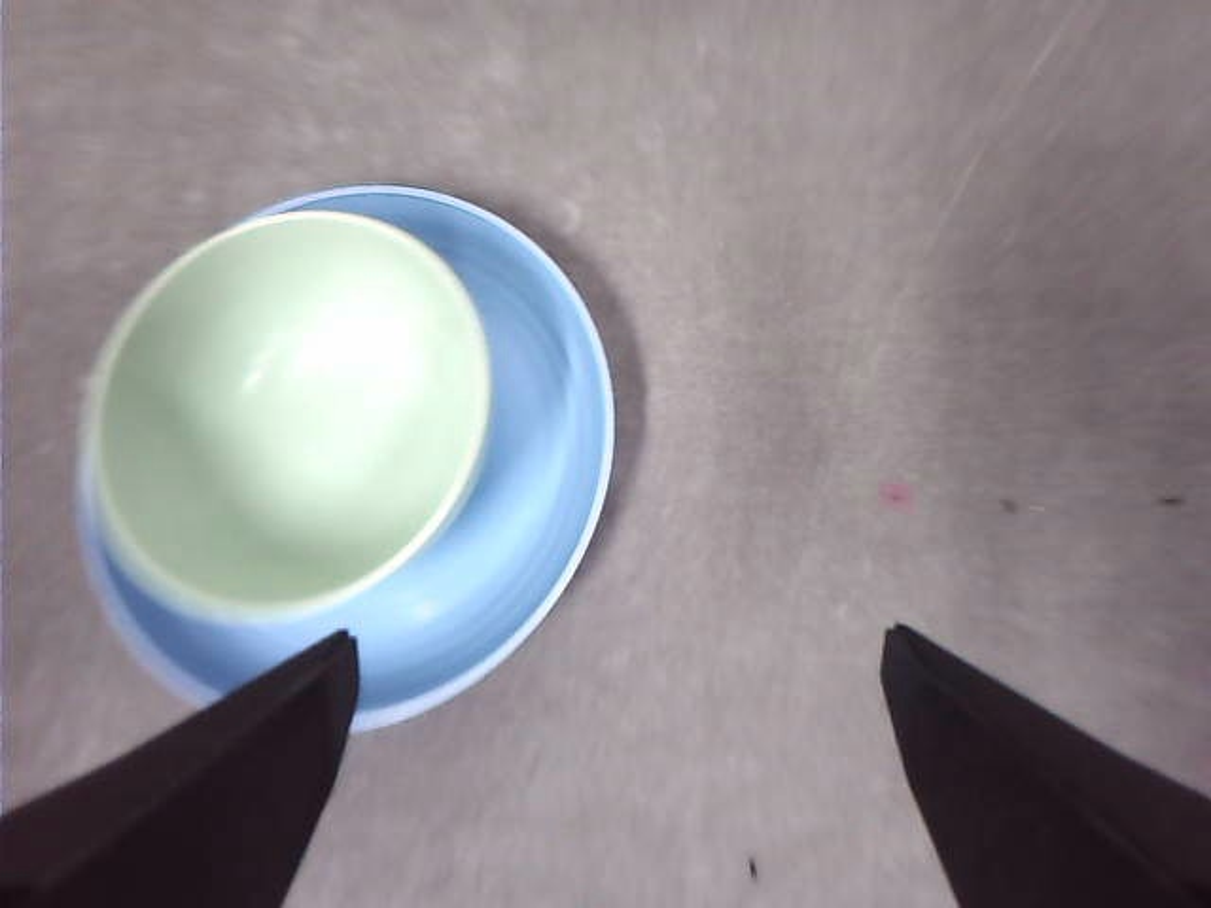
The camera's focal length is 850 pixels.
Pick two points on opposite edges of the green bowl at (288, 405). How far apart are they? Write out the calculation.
Actual size ~ 13.6 cm
Edges: (241, 225), (336, 602)
Size in pixels = sqrt((336 - 241)**2 + (602 - 225)**2) = 389 px
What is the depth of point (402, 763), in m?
0.305
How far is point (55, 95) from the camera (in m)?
0.401
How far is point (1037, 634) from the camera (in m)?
0.290
